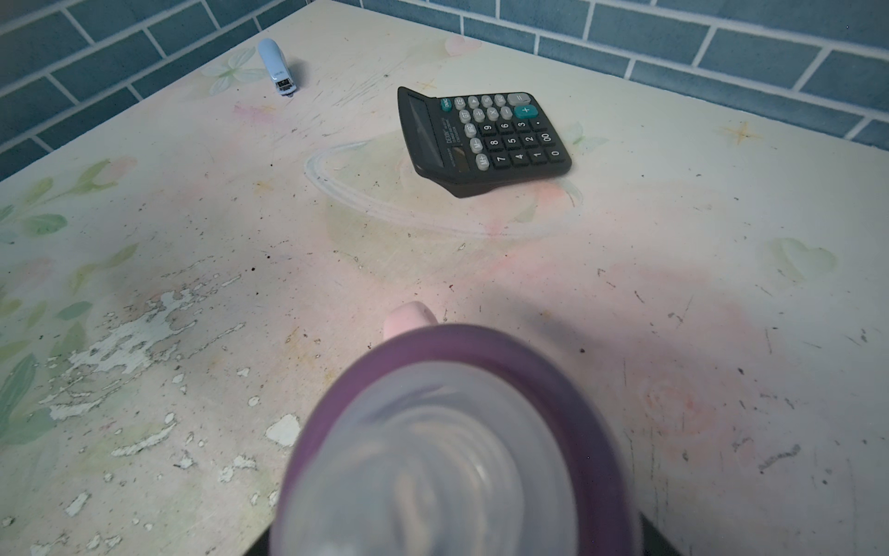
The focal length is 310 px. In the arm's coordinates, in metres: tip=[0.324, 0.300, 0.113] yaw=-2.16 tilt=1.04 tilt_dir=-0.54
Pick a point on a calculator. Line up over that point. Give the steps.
Calculator: pixel (483, 142)
Where the gripper would land: (466, 485)
Gap right in the image ≈ 0.024 m
Gap up in the image ≈ 0.253 m
Image right, in the arm's axes = (cos(yaw), sin(yaw)) = (cos(-2.16), sin(-2.16)) = (-0.556, -0.831)
Image up, in the arm's axes = (-sin(yaw), cos(yaw)) = (0.831, -0.556)
Move = gap right * image right + gap up * image up = 0.024 * (-0.556, -0.831) + 0.253 * (0.831, -0.556) = (0.197, -0.161) m
Goal = tip + move = (0.324, 0.300) + (0.197, -0.161) = (0.521, 0.139) m
Distance to move = sqrt(0.197^2 + (-0.161)^2) = 0.254 m
Lined up before the move (within 0.02 m)? 0.254 >= 0.02, so no
